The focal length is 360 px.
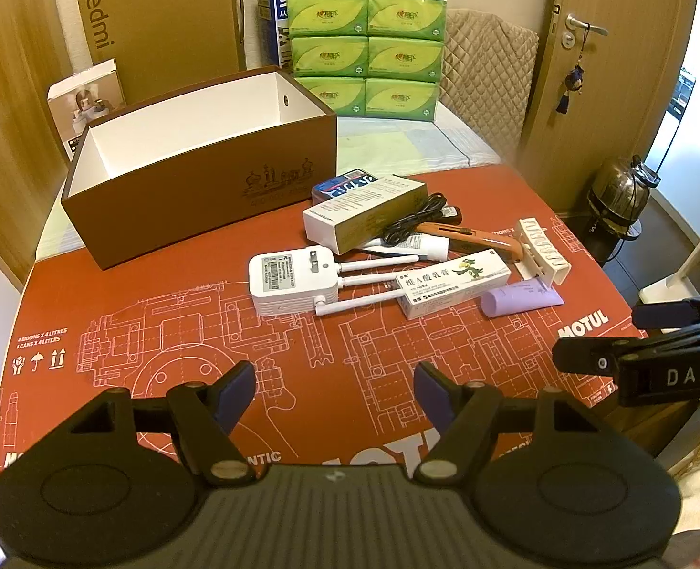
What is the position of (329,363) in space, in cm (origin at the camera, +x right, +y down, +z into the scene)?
(-1.8, 7.2, 32.0)

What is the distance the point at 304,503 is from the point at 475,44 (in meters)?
1.006

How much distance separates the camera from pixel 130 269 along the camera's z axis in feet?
1.262

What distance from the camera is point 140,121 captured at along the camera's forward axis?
1.534 ft

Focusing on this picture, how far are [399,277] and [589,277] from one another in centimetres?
26.6

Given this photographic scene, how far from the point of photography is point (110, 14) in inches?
15.92

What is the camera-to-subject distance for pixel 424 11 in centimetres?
44.7

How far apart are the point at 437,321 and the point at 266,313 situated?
0.171m

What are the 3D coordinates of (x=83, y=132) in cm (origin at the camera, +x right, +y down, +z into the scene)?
(-40.9, -23.4, 39.8)

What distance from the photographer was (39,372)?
284 millimetres

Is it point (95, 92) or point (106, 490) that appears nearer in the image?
point (106, 490)

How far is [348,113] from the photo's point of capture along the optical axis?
61.3 centimetres

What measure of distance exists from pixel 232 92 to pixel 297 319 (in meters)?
0.420

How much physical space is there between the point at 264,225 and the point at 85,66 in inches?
25.32

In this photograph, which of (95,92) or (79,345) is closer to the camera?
(79,345)

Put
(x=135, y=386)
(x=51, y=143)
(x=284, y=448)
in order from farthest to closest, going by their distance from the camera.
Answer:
(x=51, y=143)
(x=135, y=386)
(x=284, y=448)

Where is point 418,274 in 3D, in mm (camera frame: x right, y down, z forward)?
(69, -10, 354)

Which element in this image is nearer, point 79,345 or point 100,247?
point 79,345

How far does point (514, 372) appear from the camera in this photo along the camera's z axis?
0.314 metres

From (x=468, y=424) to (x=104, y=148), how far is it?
25.17 inches

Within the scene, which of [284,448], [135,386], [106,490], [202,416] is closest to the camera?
[106,490]

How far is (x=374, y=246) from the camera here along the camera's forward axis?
0.397 meters

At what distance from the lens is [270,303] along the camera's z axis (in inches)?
13.21
